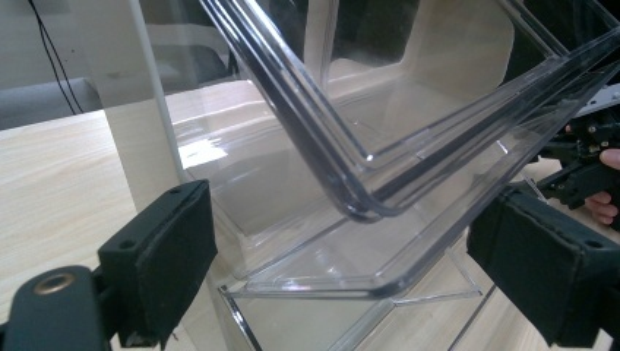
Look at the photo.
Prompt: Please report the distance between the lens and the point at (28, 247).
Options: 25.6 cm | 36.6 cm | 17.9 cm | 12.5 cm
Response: 25.6 cm

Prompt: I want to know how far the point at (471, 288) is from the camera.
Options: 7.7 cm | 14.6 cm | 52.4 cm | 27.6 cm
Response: 27.6 cm

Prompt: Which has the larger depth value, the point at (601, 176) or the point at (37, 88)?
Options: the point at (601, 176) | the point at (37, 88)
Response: the point at (37, 88)

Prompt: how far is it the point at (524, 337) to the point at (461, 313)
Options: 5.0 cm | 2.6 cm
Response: 5.0 cm

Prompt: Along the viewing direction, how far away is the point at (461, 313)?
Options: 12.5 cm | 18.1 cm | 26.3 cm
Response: 26.3 cm

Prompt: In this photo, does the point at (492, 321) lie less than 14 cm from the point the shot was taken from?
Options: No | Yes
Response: No

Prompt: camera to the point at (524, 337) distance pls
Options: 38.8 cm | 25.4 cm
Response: 25.4 cm

